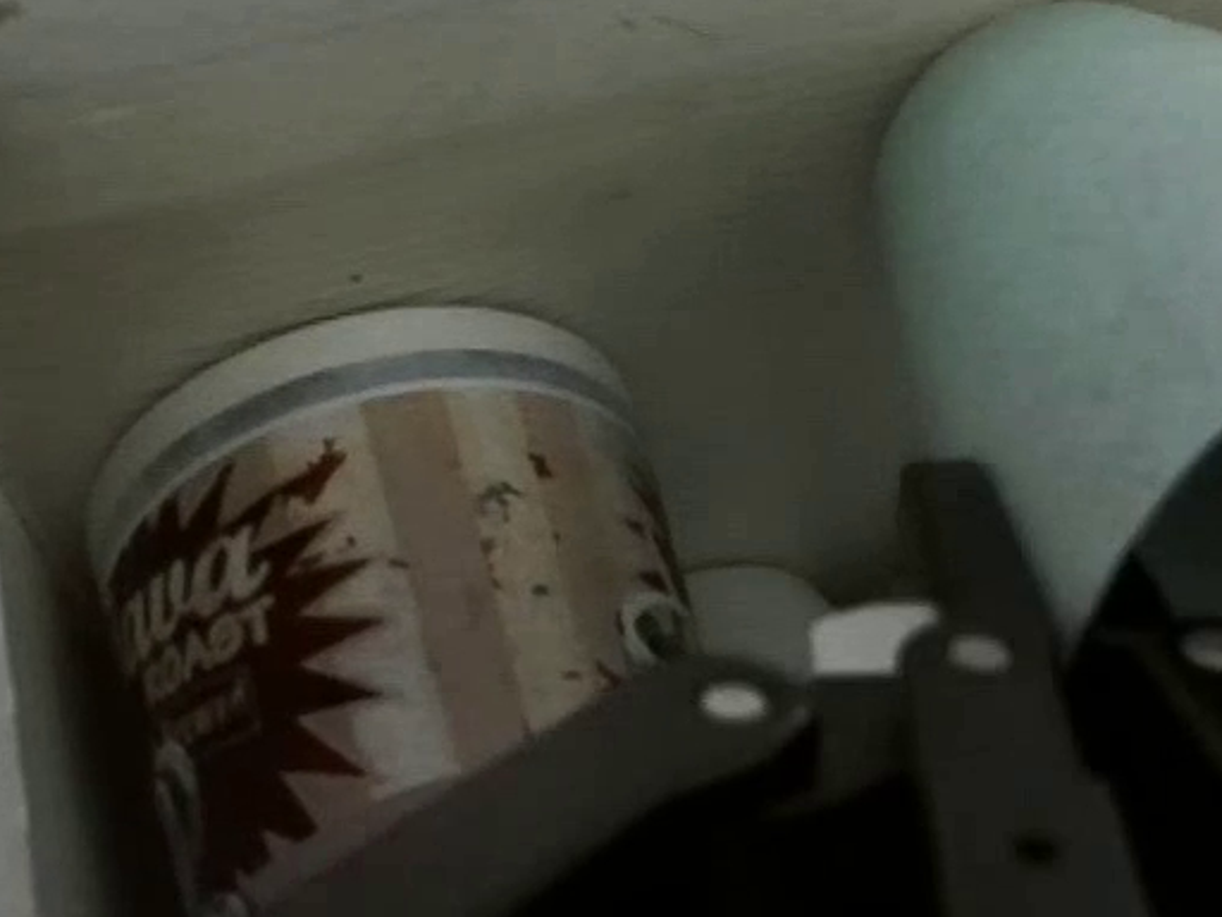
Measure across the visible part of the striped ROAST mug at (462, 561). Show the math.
Physical span ~ 8.3 cm
Endpoints: (118, 675), (657, 497)
Span in the image = sqrt((657 - 118)**2 + (675 - 497)**2) = 568 px
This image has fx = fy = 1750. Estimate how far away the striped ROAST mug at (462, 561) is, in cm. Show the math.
Depth = focal length * physical span / span in the image = 1750 * 8.3 / 568 = 25.6 cm
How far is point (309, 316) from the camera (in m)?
0.256
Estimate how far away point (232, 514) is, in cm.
24.3
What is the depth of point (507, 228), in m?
0.255
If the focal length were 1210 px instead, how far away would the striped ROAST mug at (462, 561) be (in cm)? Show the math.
Depth = focal length * physical span / span in the image = 1210 * 8.3 / 568 = 17.7 cm
